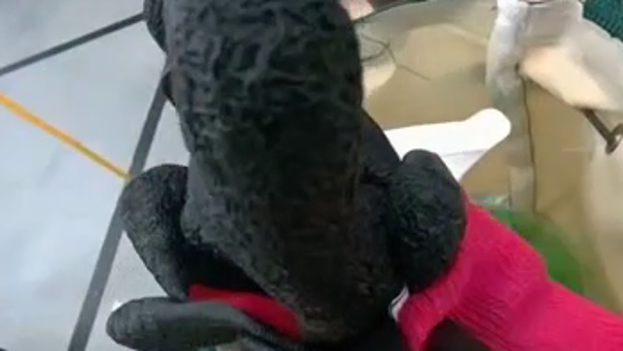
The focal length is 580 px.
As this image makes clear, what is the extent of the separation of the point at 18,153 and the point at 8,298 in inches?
31.19

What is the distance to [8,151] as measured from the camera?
258.6cm

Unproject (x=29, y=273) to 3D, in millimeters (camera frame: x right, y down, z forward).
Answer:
(-942, 330, 1981)

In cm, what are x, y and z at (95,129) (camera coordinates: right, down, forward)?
(-83.8, -17.2, 235.7)

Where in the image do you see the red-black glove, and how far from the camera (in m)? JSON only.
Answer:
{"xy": [310, 142], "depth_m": 0.076}

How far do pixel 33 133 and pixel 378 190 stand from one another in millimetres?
2753

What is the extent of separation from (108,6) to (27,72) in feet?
1.68

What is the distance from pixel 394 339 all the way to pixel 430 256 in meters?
0.02

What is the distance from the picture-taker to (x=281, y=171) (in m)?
0.08

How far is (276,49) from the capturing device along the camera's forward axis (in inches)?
2.83

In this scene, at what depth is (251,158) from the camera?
2.99 inches

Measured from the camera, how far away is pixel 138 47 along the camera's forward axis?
2624 millimetres

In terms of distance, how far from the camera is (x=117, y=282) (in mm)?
1756

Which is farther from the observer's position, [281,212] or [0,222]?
[0,222]

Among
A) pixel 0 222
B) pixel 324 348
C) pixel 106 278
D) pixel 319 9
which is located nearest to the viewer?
pixel 319 9

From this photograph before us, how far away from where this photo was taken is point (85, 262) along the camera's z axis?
1879 mm

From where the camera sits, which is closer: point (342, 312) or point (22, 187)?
point (342, 312)

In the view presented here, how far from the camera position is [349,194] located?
8.5 cm
